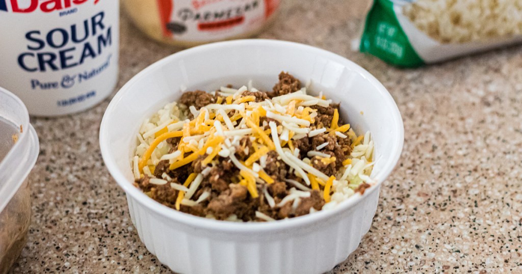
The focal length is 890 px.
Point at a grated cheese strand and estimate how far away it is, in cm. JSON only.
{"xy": [284, 155], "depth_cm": 42.5}
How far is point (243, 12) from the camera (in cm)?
59.0
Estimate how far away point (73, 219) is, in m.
0.481
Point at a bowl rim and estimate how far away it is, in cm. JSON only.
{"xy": [249, 225], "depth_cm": 38.8}
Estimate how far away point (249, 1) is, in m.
0.585
